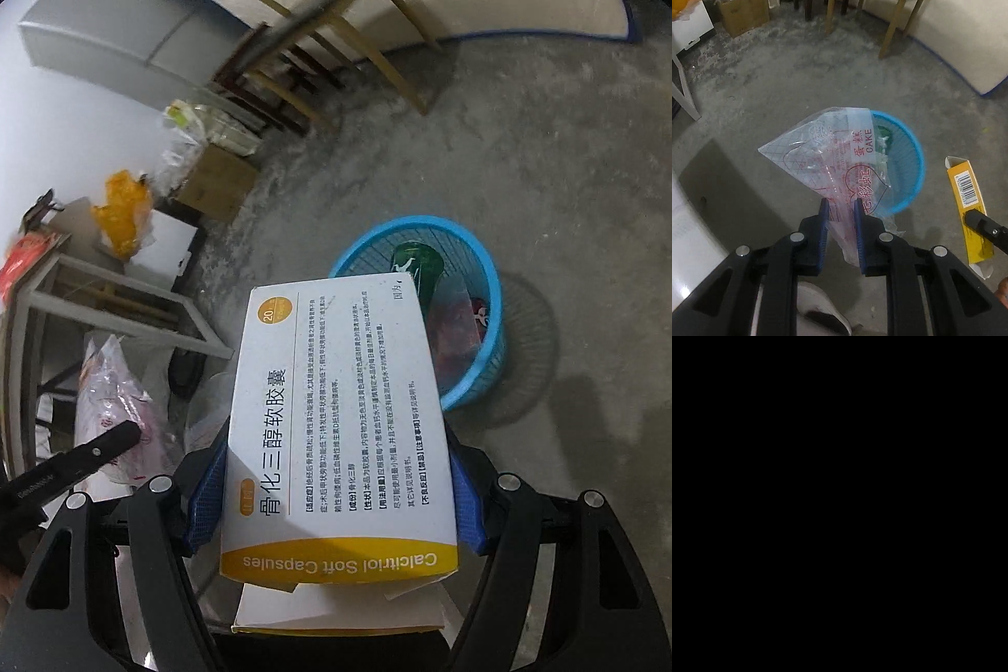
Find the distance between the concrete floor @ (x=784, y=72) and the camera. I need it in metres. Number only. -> 0.696
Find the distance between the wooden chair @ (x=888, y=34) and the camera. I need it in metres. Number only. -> 0.630
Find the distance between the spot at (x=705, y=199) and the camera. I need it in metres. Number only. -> 0.508
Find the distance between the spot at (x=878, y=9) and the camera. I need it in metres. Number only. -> 0.849
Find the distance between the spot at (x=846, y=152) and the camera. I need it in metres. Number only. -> 0.133
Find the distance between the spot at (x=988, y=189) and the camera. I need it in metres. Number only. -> 0.647
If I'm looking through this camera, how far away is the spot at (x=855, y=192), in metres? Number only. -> 0.135
